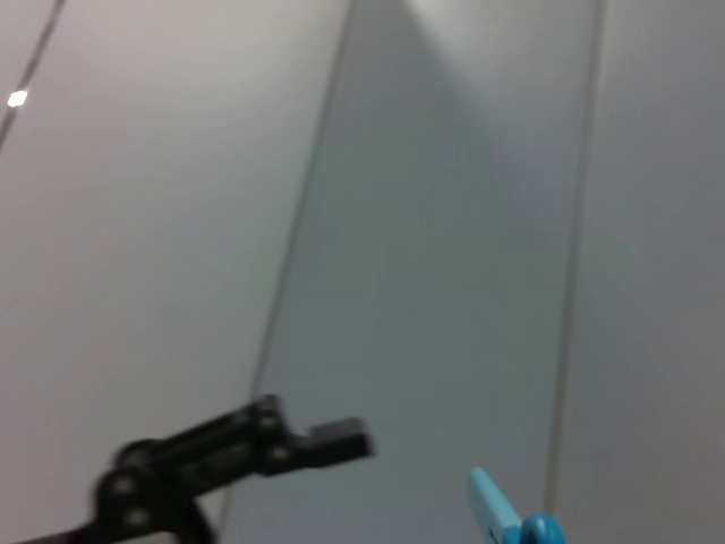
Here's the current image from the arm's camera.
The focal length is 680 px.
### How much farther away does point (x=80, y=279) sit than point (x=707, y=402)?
24.6 centimetres

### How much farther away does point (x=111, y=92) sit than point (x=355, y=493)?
10.5 centimetres

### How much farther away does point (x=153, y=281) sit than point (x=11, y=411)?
9.9 centimetres

